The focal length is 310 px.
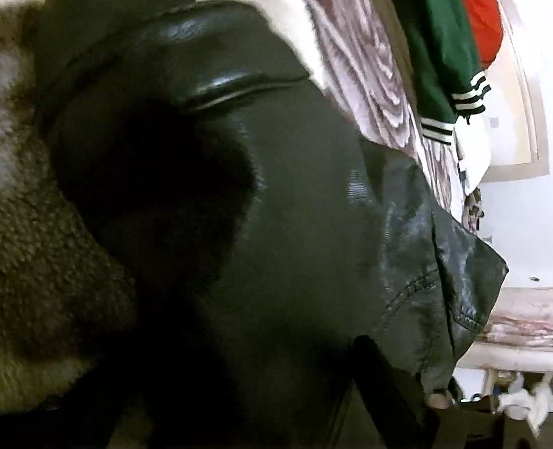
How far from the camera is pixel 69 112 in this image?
63 mm

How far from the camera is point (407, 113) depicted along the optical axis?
1.339 ft

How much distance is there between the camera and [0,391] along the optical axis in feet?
0.16

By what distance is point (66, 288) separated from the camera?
0.232 ft

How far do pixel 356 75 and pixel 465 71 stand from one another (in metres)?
0.30

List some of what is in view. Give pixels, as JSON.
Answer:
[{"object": "folded black leather jacket", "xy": [267, 225]}]

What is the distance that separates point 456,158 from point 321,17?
1.01m

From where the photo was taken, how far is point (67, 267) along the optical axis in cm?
7.1

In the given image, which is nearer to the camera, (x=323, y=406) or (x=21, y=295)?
(x=21, y=295)

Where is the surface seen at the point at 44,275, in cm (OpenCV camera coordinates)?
(-6.4, 1.3, 6.6)

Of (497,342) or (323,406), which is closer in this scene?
(323,406)

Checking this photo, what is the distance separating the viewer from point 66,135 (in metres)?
0.07

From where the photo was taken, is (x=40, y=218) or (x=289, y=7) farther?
(x=289, y=7)

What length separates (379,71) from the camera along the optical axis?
31.3 cm

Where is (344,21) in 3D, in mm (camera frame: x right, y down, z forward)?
(71, -198, 243)

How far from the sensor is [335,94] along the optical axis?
0.669 ft

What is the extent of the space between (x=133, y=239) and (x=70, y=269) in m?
0.02
